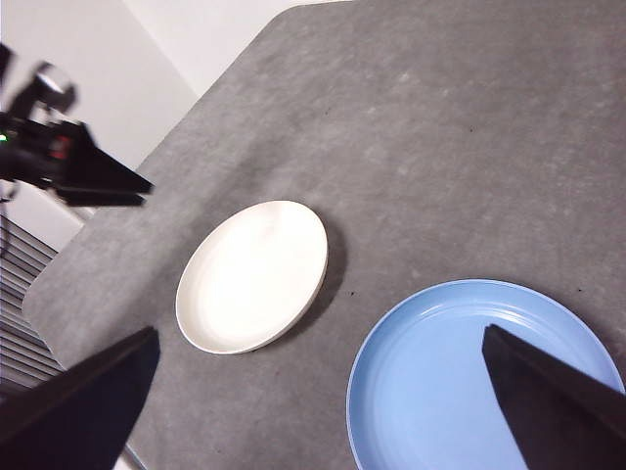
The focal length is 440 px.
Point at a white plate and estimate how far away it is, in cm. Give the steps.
Pixel: (252, 277)
Endpoints: (189, 342), (316, 215)
Size in pixels = √((316 - 189)² + (342 - 215)²) = 180 px
True size ≈ 19.8 cm
Distance from the camera = focal length × true size / size in pixels = 440 × 19.8 / 180 = 48.4 cm
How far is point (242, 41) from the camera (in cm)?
117.3
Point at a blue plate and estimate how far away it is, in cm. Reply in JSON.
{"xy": [469, 376], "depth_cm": 35.6}
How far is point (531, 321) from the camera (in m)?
0.354
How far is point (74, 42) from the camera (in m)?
1.195
